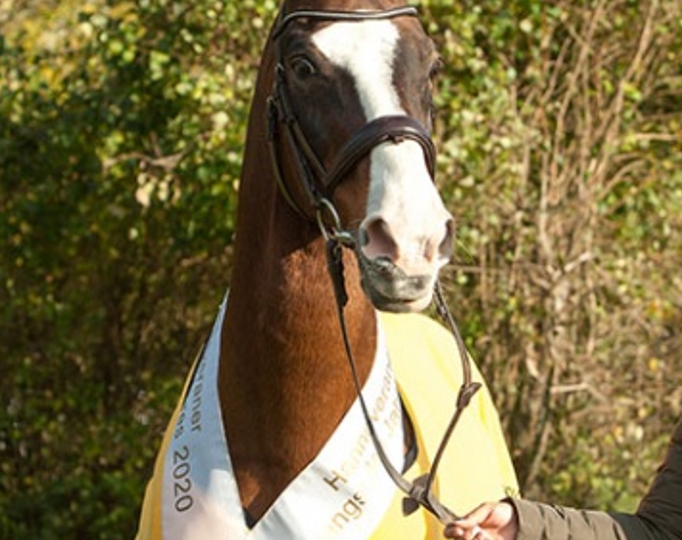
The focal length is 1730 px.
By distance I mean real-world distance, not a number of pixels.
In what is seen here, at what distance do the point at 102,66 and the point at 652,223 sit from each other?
3355 millimetres

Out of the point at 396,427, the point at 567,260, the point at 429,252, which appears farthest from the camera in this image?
the point at 567,260

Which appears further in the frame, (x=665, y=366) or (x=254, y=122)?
(x=665, y=366)

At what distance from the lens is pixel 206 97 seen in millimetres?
9194

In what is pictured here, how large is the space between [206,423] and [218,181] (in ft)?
18.4

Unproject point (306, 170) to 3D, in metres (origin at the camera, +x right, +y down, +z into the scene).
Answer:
(-0.07, -0.21, 3.56)

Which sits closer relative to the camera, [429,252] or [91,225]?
[429,252]

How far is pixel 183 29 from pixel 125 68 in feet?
1.51

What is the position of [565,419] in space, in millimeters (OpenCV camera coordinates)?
(1240, 827, 9551)

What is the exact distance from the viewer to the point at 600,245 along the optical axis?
32.1 ft

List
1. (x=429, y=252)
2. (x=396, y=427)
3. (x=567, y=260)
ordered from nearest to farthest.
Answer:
(x=429, y=252)
(x=396, y=427)
(x=567, y=260)

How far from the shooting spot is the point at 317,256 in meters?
3.63

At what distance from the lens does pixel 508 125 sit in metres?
9.43

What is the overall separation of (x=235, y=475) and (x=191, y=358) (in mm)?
6929

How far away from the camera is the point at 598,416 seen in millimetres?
9548

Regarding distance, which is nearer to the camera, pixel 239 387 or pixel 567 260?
pixel 239 387

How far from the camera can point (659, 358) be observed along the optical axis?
9764 mm

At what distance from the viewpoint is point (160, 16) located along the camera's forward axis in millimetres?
9885

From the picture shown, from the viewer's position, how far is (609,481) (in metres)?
9.67

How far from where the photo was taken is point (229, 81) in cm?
941

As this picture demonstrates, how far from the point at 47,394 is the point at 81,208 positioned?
1231 millimetres

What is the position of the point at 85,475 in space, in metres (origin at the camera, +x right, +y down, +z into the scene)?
(-1.58, 1.27, 10.61)

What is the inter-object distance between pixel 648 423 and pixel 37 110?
4.06 meters
